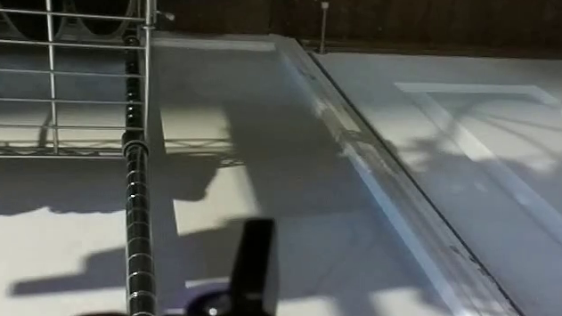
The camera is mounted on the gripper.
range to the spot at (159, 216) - 28.5 inches
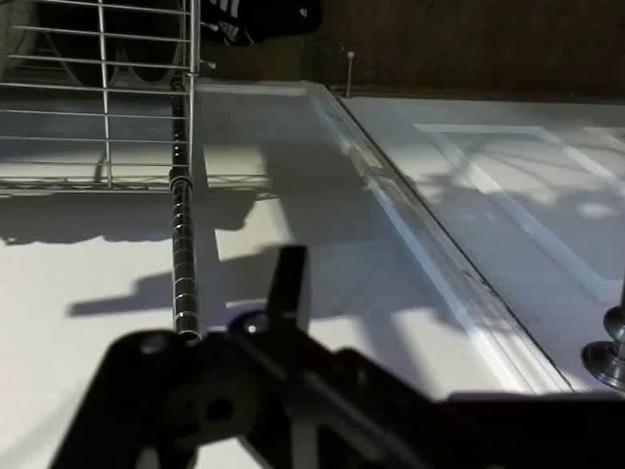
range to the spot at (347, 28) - 55.9 inches
